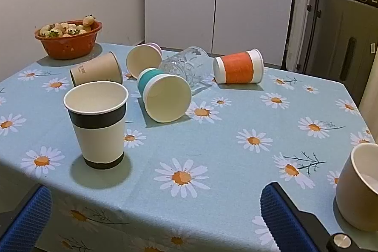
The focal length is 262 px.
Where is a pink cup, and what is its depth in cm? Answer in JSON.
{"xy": [143, 59], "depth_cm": 51.8}
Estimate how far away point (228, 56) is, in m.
0.509
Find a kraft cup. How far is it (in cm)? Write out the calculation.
Position in the image: (96, 70)
Endpoints: (70, 70), (120, 67)
Apparent span = √((120 - 70)² + (70 - 67)²) = 50 px
Actual span ≈ 9.5 cm
Depth = focal length · actual span / apparent span = 262 · 9.5 / 50 = 49.8 cm
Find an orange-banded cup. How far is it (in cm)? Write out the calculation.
Position in the image: (239, 67)
Endpoints: (238, 52), (239, 84)
Apparent span = √((239 - 238)² + (84 - 52)²) = 32 px
Actual span ≈ 6.3 cm
Depth = focal length · actual span / apparent span = 262 · 6.3 / 32 = 51.6 cm
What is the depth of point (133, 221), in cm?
26.4
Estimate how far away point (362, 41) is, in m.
0.912
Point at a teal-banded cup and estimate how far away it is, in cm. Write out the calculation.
Position in the image: (163, 96)
Endpoints: (142, 101), (189, 84)
Apparent span = √((189 - 142)² + (101 - 84)²) = 50 px
Actual span ≈ 7.7 cm
Depth = focal length · actual span / apparent span = 262 · 7.7 / 50 = 40.3 cm
